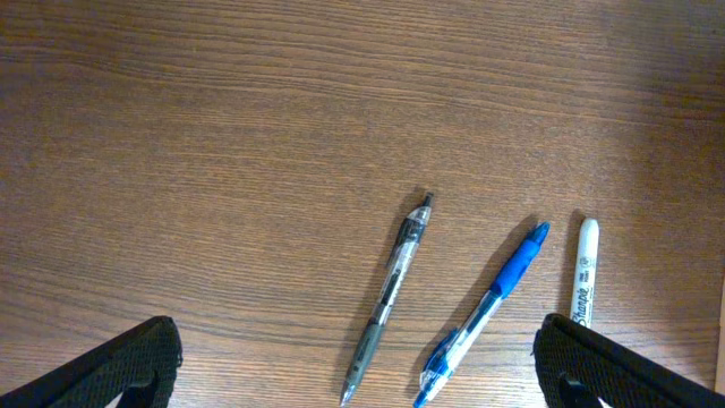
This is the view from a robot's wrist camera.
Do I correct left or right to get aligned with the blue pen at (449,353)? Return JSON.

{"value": "right"}

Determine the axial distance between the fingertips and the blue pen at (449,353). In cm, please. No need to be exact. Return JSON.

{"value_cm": 10}

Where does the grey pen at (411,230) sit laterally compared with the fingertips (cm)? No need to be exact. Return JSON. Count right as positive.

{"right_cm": 3}

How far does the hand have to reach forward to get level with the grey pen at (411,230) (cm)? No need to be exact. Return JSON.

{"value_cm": 13}

